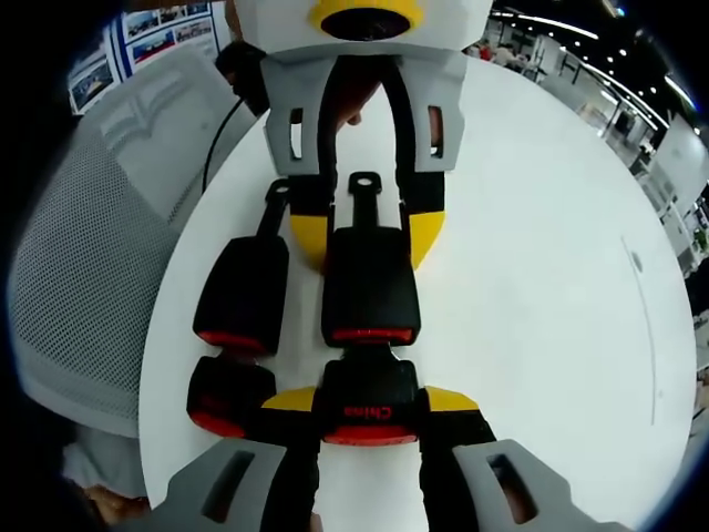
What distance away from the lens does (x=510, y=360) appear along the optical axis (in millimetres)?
134

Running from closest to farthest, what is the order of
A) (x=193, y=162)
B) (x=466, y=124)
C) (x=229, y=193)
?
(x=229, y=193) → (x=466, y=124) → (x=193, y=162)

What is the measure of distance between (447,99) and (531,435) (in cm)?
22.0

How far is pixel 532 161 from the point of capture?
248mm

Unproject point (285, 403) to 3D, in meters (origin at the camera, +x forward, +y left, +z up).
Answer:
(0.083, 0.031, -0.053)

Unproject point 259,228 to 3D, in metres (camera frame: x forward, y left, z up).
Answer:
(0.171, 0.080, 0.037)

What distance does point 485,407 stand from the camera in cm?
12.1

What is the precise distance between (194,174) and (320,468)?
2081 millimetres

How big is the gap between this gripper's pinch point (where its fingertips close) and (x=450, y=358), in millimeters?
55

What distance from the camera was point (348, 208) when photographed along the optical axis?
192 millimetres

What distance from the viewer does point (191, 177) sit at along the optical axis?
139.7 centimetres

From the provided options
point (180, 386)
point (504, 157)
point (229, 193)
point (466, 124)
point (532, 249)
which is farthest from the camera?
point (466, 124)

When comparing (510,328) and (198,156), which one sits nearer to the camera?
(510,328)

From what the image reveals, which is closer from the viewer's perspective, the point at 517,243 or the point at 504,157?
the point at 517,243

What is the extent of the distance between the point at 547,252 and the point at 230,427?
0.932ft

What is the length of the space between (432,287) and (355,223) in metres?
0.071

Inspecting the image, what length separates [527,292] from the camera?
0.157m

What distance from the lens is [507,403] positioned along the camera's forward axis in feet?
0.394

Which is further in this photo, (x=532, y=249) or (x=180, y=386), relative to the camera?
(x=532, y=249)

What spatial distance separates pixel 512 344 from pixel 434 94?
16.5 cm

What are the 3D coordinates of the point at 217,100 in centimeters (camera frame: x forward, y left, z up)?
(120.7, 113.7, 138.5)

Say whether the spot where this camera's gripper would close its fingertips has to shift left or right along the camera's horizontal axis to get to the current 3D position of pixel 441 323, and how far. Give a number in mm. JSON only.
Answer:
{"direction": "right", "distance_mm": 49}

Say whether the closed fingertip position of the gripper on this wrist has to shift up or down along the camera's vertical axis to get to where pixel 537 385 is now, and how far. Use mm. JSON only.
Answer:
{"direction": "down", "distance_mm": 19}

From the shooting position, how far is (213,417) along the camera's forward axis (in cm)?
9.2

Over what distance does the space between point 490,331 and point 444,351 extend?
3.8 centimetres

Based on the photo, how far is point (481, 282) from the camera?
0.162 m

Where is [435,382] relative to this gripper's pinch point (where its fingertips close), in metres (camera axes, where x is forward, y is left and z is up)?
(0.005, -0.042, -0.005)
